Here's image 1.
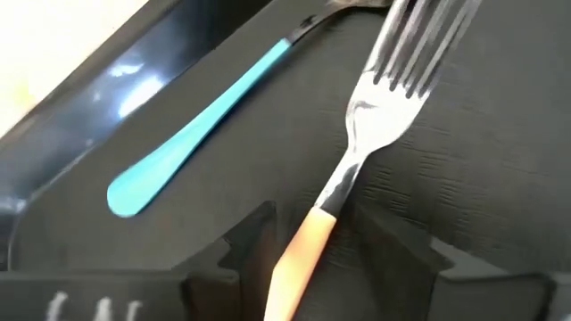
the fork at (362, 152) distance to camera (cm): 10
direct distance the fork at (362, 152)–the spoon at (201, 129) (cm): 7
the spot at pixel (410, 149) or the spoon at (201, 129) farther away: spoon at (201, 129)
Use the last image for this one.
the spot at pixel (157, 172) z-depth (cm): 13
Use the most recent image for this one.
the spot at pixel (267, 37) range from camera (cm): 12
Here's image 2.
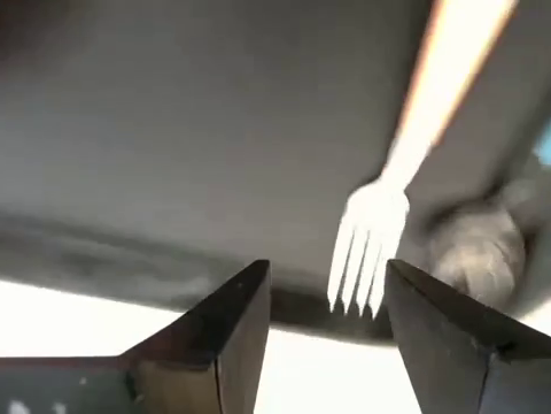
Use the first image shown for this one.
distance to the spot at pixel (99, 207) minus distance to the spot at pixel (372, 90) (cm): 4
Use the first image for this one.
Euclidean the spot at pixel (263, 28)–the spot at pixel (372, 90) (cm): 5
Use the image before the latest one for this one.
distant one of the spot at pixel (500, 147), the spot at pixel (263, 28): spot at pixel (263, 28)
